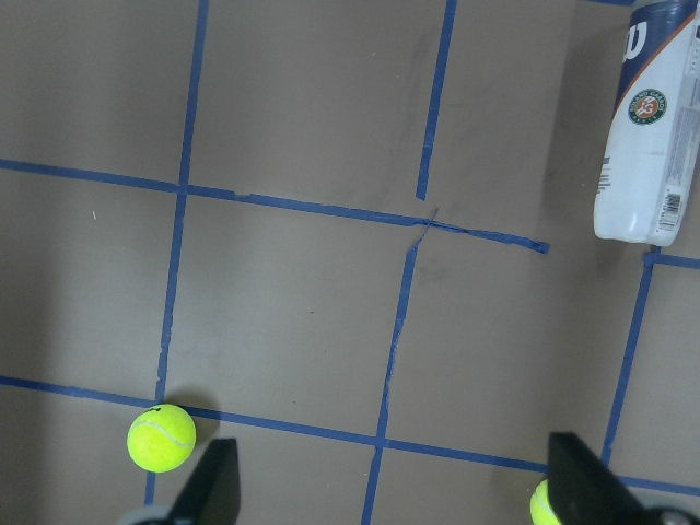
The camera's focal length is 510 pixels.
The spot at pixel (628,485) is how far from the camera in centimeters? Answer: Estimated at 53.4 cm.
How far is the spot at pixel (571,140) from me, looking through this camera in centimeters? Answer: Roughly 50.1 cm.
Quick one: depth of the spot at pixel (78,65) in centimeters? Answer: Depth: 51.7 cm.
